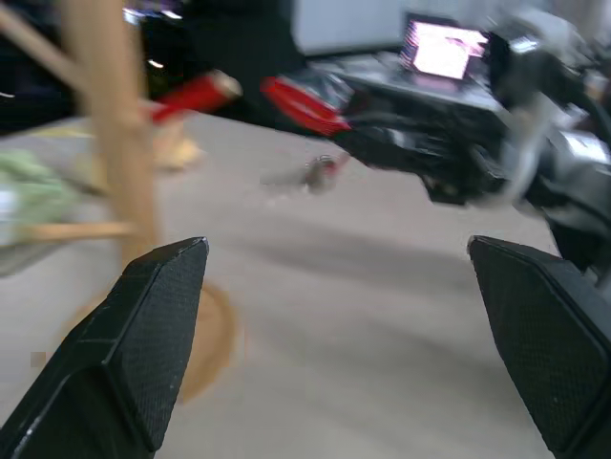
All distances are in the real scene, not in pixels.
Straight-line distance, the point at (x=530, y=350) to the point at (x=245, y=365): 24 centimeters.
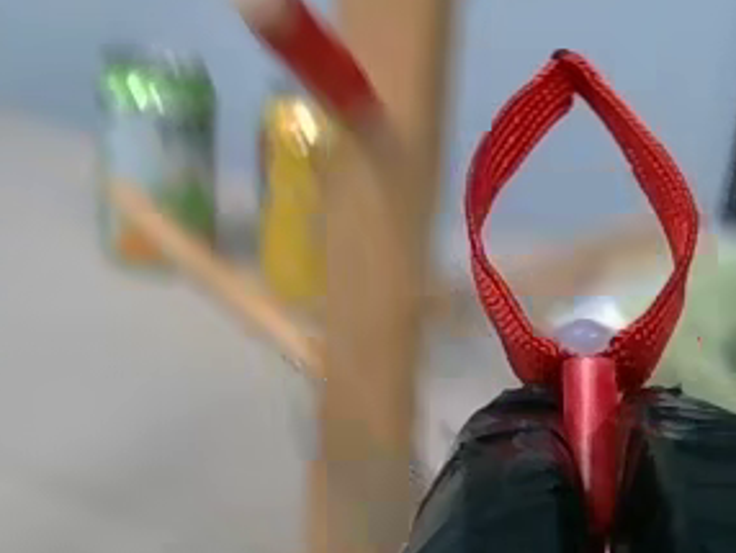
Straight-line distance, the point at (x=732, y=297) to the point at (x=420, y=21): 26 centimeters.
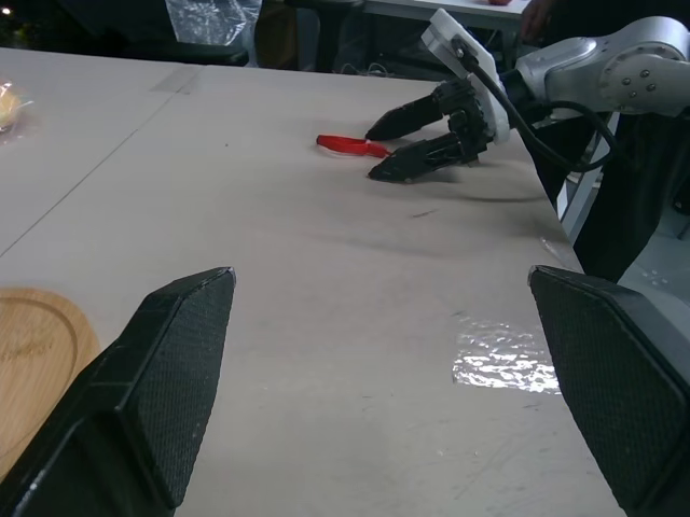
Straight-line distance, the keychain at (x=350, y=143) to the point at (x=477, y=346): 24 centimeters.
